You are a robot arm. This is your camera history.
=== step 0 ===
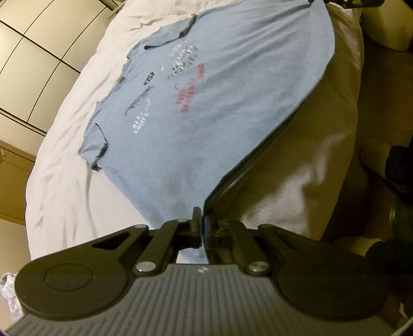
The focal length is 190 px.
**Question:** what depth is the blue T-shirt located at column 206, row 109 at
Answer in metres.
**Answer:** 0.224

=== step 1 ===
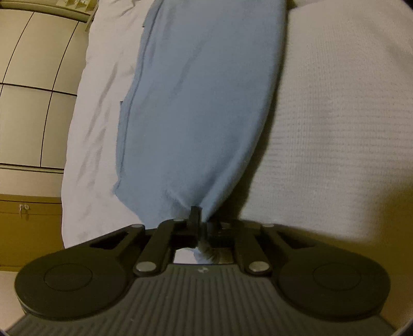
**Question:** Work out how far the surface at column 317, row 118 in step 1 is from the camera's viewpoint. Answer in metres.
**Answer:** 0.082

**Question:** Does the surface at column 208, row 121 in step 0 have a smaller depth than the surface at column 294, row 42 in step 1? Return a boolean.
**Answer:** false

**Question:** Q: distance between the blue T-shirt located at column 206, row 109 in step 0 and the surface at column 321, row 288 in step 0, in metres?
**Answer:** 0.214

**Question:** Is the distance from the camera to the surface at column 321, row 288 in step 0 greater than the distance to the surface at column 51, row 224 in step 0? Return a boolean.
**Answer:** false

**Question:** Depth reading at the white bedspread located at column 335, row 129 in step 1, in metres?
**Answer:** 0.074

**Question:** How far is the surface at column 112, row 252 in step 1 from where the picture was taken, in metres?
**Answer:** 0.066

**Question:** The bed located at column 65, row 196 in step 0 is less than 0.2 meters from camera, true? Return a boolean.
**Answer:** false

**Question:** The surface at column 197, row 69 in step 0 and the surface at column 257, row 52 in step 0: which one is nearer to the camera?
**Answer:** surface at column 257, row 52 in step 0

